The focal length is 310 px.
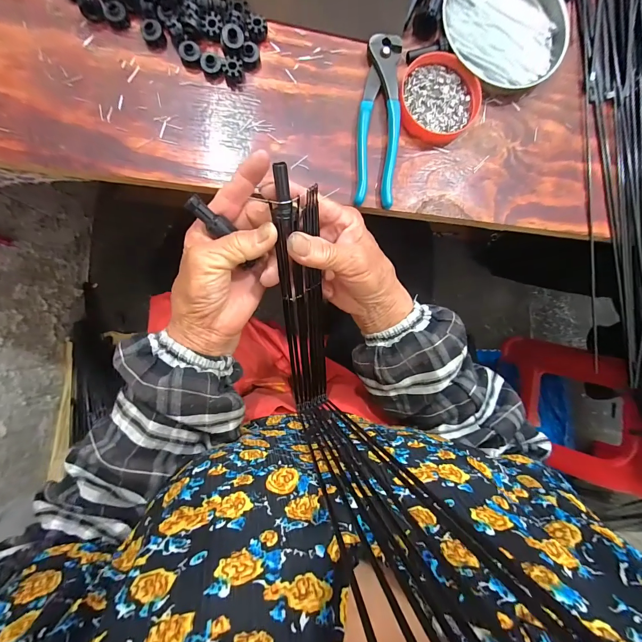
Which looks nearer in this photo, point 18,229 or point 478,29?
point 478,29

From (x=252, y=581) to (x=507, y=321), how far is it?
4.195 feet

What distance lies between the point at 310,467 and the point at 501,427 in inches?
7.12

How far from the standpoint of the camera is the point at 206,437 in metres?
0.291

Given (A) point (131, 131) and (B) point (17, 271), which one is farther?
(B) point (17, 271)

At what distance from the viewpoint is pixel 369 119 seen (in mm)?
301

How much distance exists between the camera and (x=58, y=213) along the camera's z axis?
0.880m

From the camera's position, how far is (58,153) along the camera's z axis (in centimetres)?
27.7

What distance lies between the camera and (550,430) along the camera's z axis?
118.3 centimetres

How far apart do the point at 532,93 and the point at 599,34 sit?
10.6 cm

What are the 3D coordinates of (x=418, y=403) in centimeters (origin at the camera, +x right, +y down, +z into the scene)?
(9.4, 8.0, 30.3)

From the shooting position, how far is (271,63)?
0.302 metres

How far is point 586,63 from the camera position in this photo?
13.41 inches

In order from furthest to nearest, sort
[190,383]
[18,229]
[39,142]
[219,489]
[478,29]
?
[18,229] → [478,29] → [39,142] → [190,383] → [219,489]

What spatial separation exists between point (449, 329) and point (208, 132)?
287mm

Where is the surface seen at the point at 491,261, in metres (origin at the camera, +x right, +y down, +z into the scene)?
(0.557, -0.194, 1.027)

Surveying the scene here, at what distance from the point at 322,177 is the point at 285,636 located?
0.326 m

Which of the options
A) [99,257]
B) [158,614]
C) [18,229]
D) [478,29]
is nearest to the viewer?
[158,614]

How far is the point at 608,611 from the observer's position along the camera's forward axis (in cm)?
14.5

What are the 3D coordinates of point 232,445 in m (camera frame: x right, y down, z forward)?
(-0.066, 0.093, 0.234)

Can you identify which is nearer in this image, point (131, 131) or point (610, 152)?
point (131, 131)

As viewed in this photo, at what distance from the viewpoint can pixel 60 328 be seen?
91.6 centimetres

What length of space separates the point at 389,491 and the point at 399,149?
30.6 centimetres
